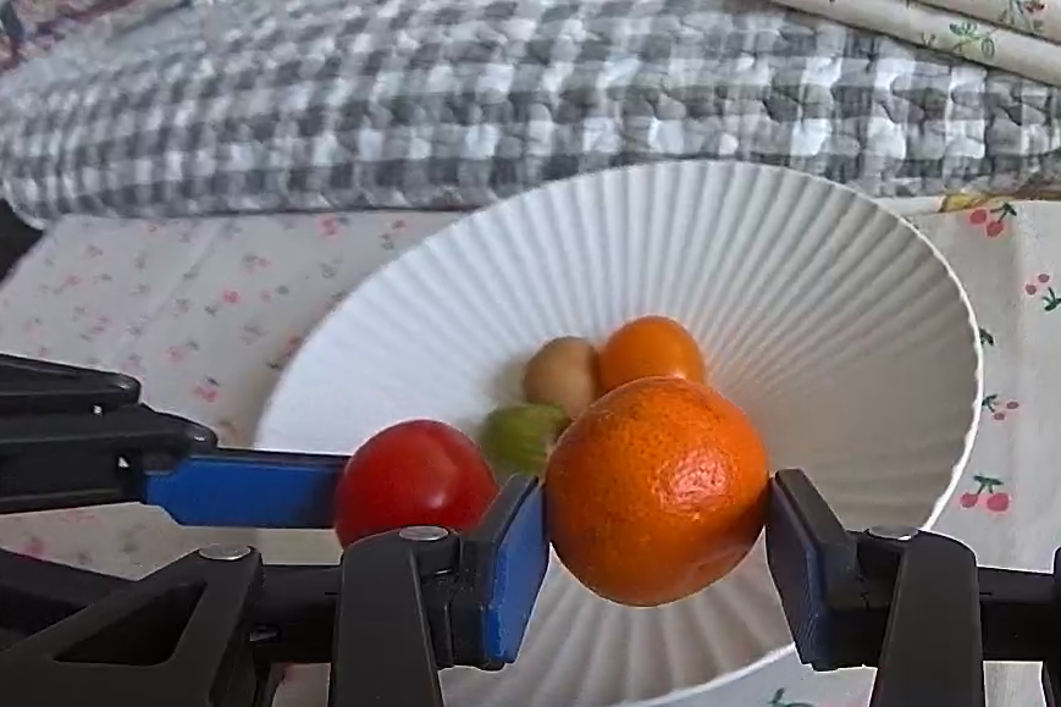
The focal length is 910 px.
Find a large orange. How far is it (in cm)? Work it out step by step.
Position in the image: (653, 485)
Edge pixels: (558, 552), (751, 428)
Span in the image = √((751 - 558)² + (552 - 428)²) = 229 px
True span ≈ 3.3 cm
Depth = focal length × true span / span in the image = 910 × 3.3 / 229 = 13.1 cm
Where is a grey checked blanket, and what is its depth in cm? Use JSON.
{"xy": [470, 38], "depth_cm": 44.5}
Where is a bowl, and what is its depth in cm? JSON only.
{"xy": [829, 319], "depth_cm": 27.6}
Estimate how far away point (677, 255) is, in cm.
31.8
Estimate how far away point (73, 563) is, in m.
0.28
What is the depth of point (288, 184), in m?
0.45
